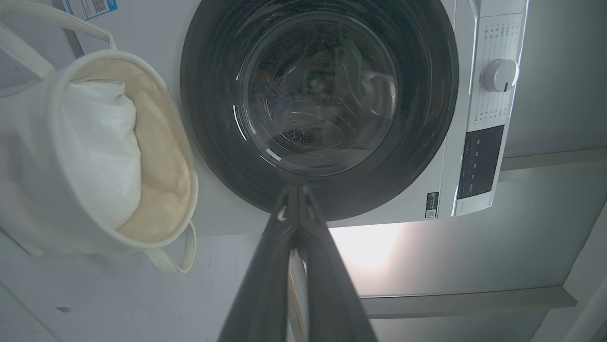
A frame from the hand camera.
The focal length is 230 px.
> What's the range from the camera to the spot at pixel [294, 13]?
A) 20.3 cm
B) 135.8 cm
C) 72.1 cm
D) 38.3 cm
D
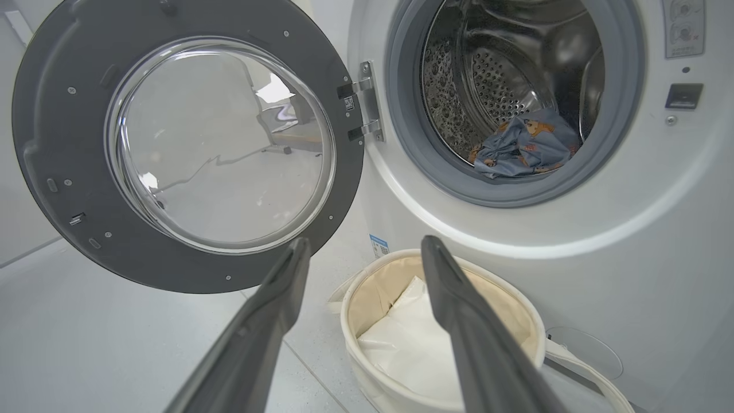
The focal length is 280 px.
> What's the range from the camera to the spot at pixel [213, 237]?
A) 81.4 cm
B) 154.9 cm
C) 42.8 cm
C
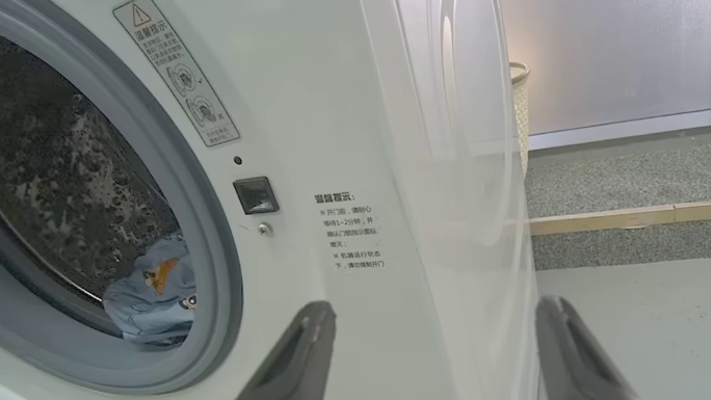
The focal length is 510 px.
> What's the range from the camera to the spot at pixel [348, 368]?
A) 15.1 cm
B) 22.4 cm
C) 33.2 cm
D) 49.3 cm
C
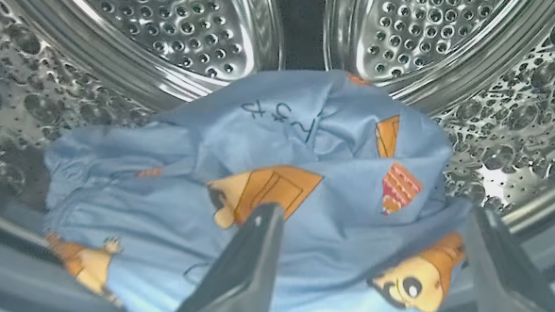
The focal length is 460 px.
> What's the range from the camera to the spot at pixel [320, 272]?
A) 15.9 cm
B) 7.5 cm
A
